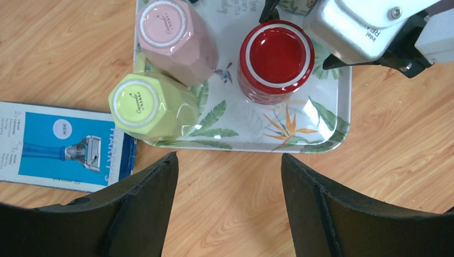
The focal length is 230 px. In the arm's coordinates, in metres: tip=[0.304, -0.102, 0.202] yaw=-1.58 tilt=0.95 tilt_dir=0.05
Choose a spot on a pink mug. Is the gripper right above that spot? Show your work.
Pink mug: at (177, 45)
Going straight down, the gripper lands at: (239, 150)
Error right in the picture ≈ -0.059 m
Error up in the picture ≈ 0.107 m
Picture right, in the arm's axes = (cos(yaw), sin(yaw)) = (cos(-1.58), sin(-1.58)) = (-0.009, -1.000)
Picture up, in the arm's axes = (-sin(yaw), cos(yaw)) = (1.000, -0.009)
Move = error right × picture right + error up × picture up = -0.059 × (-0.009, -1.000) + 0.107 × (1.000, -0.009) = (0.108, 0.058) m
Target = tip + move = (0.304, -0.102) + (0.108, 0.058) = (0.412, -0.044) m
Distance to move = √(0.108² + 0.058²) = 0.123 m
Lined up (within 0.02 m)? 0.123 ≥ 0.02, so no
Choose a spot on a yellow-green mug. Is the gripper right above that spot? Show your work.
Yellow-green mug: at (152, 101)
Going straight down, the gripper lands at: (239, 150)
Error right in the picture ≈ -0.083 m
Error up in the picture ≈ 0.050 m
Picture right, in the arm's axes = (cos(yaw), sin(yaw)) = (cos(-1.58), sin(-1.58)) = (-0.009, -1.000)
Picture up, in the arm's axes = (-sin(yaw), cos(yaw)) = (1.000, -0.009)
Move = error right × picture right + error up × picture up = -0.083 × (-0.009, -1.000) + 0.050 × (1.000, -0.009) = (0.051, 0.083) m
Target = tip + move = (0.304, -0.102) + (0.051, 0.083) = (0.355, -0.019) m
Distance to move = √(0.051² + 0.083²) = 0.097 m
Lined up (within 0.02 m)? 0.097 ≥ 0.02, so no
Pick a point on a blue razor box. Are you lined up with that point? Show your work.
Blue razor box: at (67, 151)
Going straight down, the gripper lands at: (239, 150)
Error right in the picture ≈ -0.243 m
Error up in the picture ≈ -0.003 m
Picture right, in the arm's axes = (cos(yaw), sin(yaw)) = (cos(-1.58), sin(-1.58)) = (-0.009, -1.000)
Picture up, in the arm's axes = (-sin(yaw), cos(yaw)) = (1.000, -0.009)
Move = error right × picture right + error up × picture up = -0.243 × (-0.009, -1.000) + (-0.003) × (1.000, -0.009) = (-0.001, 0.243) m
Target = tip + move = (0.304, -0.102) + (-0.001, 0.243) = (0.303, 0.141) m
Distance to move = √((-0.001)² + 0.243²) = 0.243 m
Lined up (within 0.02 m)? 0.243 ≥ 0.02, so no
